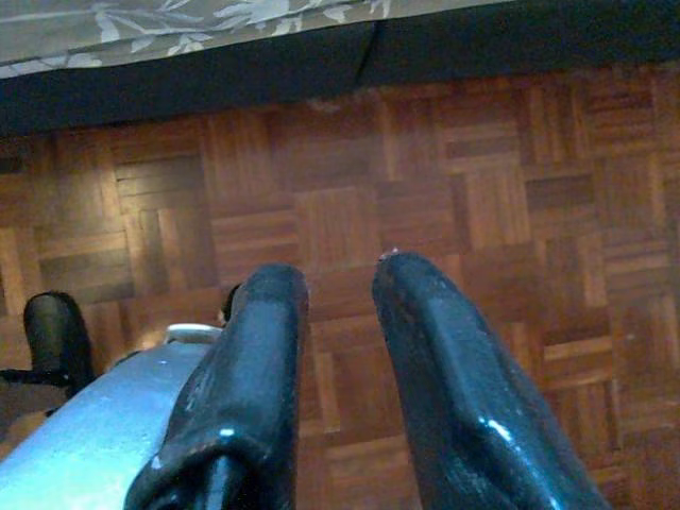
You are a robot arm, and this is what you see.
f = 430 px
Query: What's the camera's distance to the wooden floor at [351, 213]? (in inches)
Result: Estimated at 26.7 inches.
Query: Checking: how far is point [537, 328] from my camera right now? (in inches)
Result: Roughly 28.7 inches from the viewpoint.
